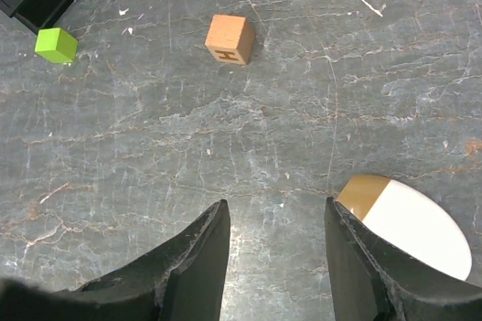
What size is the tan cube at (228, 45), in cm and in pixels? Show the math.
Physical size ≈ 3.8 cm
Opposite edges: (225, 62), (234, 17)
Size in pixels = √((234 − 225)² + (62 − 17)²) = 46 px
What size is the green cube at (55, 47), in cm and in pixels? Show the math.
Physical size ≈ 3.4 cm
Opposite edges: (52, 61), (60, 28)
Size in pixels = √((60 − 52)² + (61 − 28)²) = 34 px
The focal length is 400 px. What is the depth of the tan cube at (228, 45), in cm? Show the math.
Depth = focal length × physical size ÷ size in pixels = 400 × 3.8 ÷ 46 = 33.0 cm
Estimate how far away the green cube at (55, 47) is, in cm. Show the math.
Depth = focal length × physical size ÷ size in pixels = 400 × 3.4 ÷ 34 = 40.0 cm
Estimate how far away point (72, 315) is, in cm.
4.2
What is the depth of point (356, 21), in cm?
33.8
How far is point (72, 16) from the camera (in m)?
0.412
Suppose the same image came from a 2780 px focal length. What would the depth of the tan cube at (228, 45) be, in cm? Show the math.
Depth = focal length × physical size ÷ size in pixels = 2780 × 3.8 ÷ 46 = 229.7 cm
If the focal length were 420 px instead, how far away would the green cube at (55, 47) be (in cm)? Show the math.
Depth = focal length × physical size ÷ size in pixels = 420 × 3.4 ÷ 34 = 42.0 cm
